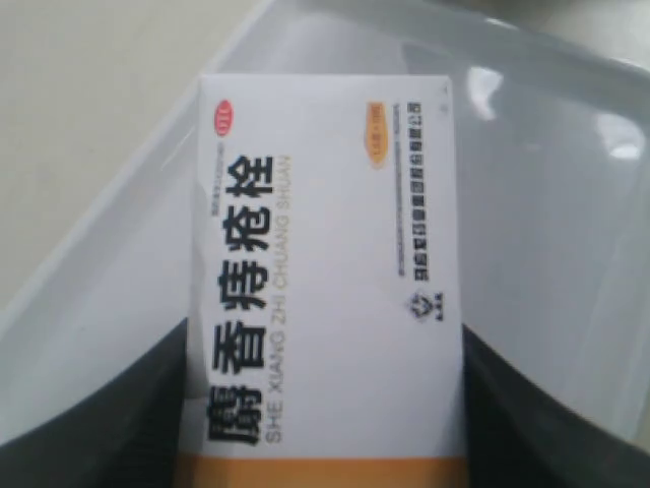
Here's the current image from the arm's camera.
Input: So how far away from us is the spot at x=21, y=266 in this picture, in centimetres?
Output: The spot at x=21, y=266 sits about 19.7 centimetres away.
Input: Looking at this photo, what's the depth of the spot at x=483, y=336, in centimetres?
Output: The spot at x=483, y=336 sits about 17.2 centimetres away.
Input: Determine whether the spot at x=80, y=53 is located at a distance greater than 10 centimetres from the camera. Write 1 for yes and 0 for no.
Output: 1
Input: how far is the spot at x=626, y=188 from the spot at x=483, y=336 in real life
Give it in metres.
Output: roughly 0.082 metres
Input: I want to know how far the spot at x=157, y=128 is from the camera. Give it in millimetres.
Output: Estimated at 222 millimetres.
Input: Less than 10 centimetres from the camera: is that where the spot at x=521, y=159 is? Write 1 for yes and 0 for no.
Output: 0
